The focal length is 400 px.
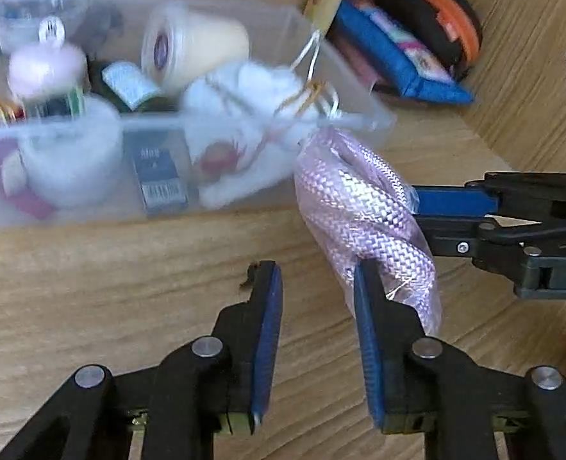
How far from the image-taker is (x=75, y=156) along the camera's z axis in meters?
0.159

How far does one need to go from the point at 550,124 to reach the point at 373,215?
333 millimetres

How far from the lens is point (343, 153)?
17.1cm

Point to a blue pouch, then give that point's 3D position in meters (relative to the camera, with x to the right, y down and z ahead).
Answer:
[405,54], at (0.123, -0.177, 0.358)

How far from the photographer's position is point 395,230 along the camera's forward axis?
149mm

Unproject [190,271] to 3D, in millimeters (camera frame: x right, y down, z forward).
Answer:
(-50, 23, 210)

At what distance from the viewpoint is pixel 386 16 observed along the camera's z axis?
0.408 metres

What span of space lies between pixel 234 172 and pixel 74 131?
0.091 metres

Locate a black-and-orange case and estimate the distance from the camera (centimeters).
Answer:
[438,14], 36.0 centimeters

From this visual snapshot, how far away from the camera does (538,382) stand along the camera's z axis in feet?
0.211

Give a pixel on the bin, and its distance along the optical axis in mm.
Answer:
(156, 195), 205 mm

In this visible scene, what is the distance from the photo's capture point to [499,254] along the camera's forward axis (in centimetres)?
14.0

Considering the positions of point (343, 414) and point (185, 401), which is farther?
point (343, 414)

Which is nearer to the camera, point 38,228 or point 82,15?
point 38,228

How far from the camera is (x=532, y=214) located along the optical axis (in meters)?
0.189

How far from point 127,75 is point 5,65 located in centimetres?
13.2

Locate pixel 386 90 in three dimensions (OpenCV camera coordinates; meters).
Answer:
(0.111, -0.149, 0.395)

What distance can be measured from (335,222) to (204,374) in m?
0.092

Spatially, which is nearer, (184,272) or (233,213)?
(184,272)

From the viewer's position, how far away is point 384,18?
396mm
